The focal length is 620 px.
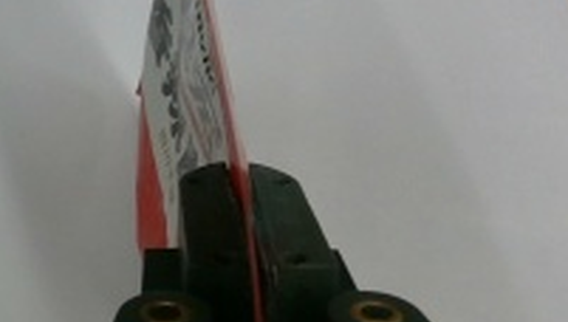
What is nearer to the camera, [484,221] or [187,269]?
[187,269]

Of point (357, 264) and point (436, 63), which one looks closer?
point (357, 264)

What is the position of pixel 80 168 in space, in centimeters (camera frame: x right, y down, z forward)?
(-10.0, 0.3, 29.1)

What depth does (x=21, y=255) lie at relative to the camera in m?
0.27

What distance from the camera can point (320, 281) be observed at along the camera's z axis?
0.263 feet

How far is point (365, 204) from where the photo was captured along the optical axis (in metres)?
0.33

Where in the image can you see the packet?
(190, 77)

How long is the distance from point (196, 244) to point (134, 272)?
210 millimetres

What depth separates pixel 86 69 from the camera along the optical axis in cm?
30.7

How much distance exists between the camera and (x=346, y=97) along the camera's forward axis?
34.4 centimetres

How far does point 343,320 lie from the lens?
0.07m

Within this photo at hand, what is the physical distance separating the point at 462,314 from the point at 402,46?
149mm

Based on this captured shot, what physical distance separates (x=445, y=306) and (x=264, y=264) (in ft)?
0.86

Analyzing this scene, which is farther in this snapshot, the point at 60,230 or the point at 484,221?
the point at 484,221

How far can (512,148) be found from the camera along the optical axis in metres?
0.36

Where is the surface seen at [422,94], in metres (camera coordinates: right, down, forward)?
(0.074, -0.037, 0.358)

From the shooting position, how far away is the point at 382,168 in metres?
0.34

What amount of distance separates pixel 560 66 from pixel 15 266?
1.064ft
